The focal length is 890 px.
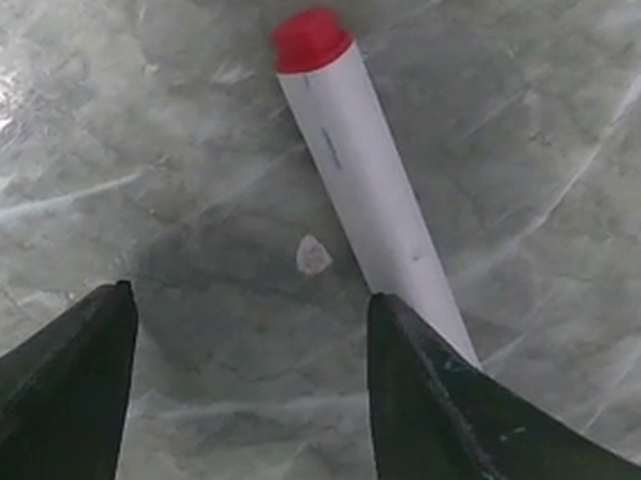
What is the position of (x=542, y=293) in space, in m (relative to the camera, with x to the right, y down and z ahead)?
(0.041, 0.010, 0.165)

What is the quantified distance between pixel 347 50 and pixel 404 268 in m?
0.039

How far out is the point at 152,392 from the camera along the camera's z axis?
16.6cm

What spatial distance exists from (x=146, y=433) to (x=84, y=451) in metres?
0.055

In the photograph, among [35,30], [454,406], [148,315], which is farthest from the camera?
[148,315]

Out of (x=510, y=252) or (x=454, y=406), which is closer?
(x=454, y=406)

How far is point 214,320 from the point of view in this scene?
16.1 cm

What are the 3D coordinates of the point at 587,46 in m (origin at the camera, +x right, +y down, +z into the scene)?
(0.044, -0.032, 0.147)

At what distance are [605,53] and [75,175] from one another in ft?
0.298

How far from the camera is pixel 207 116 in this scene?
146 mm

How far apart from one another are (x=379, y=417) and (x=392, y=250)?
3.1cm

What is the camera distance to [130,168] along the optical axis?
148 millimetres

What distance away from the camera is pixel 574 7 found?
0.473 feet

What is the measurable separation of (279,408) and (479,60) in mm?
74

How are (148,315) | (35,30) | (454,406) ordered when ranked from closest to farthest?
(454,406)
(35,30)
(148,315)

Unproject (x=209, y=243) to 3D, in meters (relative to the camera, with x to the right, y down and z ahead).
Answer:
(-0.020, 0.001, 0.155)

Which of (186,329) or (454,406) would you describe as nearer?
(454,406)

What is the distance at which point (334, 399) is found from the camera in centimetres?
17.0

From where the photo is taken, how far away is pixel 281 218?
0.155 meters

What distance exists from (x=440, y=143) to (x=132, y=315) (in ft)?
0.197

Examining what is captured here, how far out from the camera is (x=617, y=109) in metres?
0.152

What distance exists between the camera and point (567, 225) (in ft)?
0.525

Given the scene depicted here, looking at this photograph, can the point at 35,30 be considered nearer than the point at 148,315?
Yes
